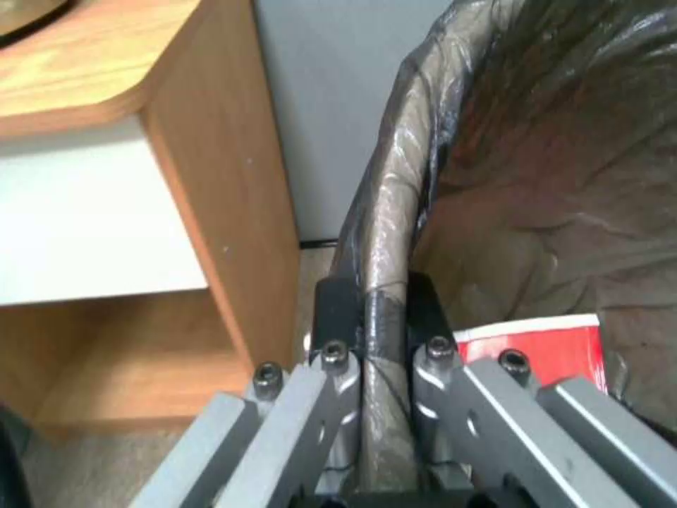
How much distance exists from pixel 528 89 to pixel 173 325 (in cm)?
62.3

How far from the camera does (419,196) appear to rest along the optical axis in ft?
0.39

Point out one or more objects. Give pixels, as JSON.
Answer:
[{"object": "red-and-white packet", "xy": [540, 348]}]

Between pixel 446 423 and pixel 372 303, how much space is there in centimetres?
3.3

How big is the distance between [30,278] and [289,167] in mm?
402

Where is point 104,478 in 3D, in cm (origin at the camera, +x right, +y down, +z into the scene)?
(-38.1, 27.3, 56.3)

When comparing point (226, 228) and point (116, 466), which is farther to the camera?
point (116, 466)

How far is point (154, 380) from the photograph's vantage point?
1.873ft

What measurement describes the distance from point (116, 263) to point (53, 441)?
1.449ft

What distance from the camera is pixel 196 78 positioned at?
33.0 cm

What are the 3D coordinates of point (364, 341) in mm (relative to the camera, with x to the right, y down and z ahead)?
(9, 20, 108)

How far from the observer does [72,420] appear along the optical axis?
0.55m

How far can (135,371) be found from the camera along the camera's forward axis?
58.4 centimetres

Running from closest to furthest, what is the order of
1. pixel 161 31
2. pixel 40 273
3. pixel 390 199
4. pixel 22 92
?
pixel 390 199 < pixel 22 92 < pixel 161 31 < pixel 40 273

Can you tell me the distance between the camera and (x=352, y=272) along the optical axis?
135mm

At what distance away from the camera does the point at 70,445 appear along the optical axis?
0.60m

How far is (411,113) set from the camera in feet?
0.39

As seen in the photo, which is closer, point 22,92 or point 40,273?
point 22,92
